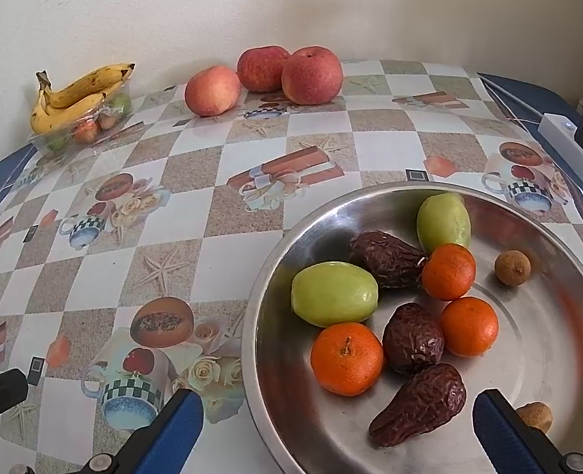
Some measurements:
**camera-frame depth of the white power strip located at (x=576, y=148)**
Maybe 0.278 m.

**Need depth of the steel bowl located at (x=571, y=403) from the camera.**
The depth is 0.131 m.

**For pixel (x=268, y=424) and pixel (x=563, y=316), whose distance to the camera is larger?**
I'd go with pixel (x=563, y=316).

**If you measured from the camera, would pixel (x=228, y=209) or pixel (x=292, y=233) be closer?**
Pixel (x=292, y=233).

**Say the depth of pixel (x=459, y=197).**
The camera is 0.225 m from pixel (x=459, y=197).

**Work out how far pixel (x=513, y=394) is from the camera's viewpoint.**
It's roughly 0.152 m from the lens.

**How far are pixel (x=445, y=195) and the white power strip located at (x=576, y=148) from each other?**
Somewhere around 0.249 m.

